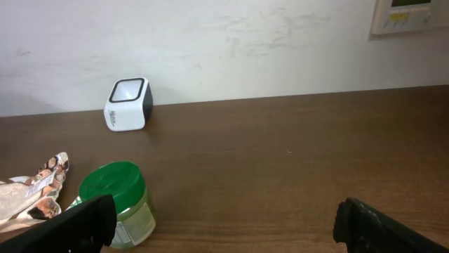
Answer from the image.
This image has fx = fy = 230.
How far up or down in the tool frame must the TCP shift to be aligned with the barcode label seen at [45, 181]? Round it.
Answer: Shift 6 in down.
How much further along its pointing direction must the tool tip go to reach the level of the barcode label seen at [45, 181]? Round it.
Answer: About 9 in along the axis.
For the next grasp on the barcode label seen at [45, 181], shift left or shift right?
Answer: That's left.
